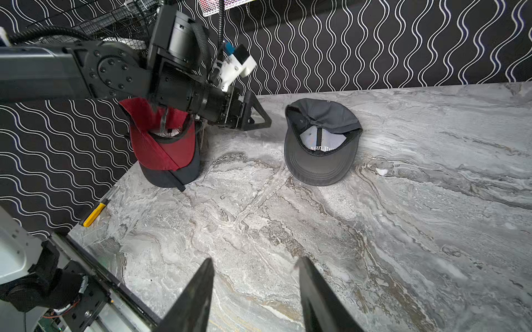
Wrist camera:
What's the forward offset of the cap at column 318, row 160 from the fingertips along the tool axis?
34.0 centimetres.

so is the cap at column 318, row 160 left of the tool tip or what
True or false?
False.

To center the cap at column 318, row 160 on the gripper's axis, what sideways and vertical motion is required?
14.3 centimetres to the right, 10.8 centimetres down.

